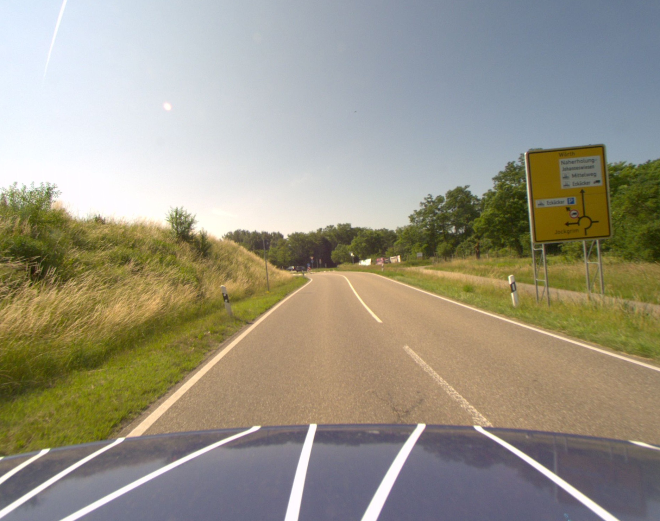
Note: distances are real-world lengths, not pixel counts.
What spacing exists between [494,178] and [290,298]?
7822 cm

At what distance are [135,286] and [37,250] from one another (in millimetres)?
2465

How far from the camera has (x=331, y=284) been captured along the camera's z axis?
23.1 meters

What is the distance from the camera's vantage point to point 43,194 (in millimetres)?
9966

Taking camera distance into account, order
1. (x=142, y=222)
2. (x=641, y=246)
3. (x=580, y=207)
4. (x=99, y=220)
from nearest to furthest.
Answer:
(x=580, y=207) → (x=99, y=220) → (x=142, y=222) → (x=641, y=246)

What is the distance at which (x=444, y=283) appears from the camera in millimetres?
18741

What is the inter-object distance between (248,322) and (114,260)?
4915 mm

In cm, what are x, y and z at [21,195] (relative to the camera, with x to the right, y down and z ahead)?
(-975, -203, 961)

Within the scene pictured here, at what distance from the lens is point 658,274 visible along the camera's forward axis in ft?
58.7

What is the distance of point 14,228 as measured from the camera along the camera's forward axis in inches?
324

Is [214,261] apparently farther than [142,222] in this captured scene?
Yes

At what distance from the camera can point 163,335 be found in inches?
301

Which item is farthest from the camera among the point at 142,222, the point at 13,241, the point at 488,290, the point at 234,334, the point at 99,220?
the point at 142,222

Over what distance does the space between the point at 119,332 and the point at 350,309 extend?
22.5 ft

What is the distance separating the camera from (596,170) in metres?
10.3

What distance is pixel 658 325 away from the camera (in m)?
7.92

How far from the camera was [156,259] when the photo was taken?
1298cm

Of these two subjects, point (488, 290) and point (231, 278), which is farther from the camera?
point (231, 278)

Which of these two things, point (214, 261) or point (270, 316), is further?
point (214, 261)

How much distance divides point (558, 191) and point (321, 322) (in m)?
8.27

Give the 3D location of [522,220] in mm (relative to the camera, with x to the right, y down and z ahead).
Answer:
(27933, -5870, 48626)

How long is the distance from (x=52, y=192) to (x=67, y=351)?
805 cm

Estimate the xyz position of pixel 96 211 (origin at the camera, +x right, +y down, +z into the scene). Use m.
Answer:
(-12.14, -2.53, 15.97)
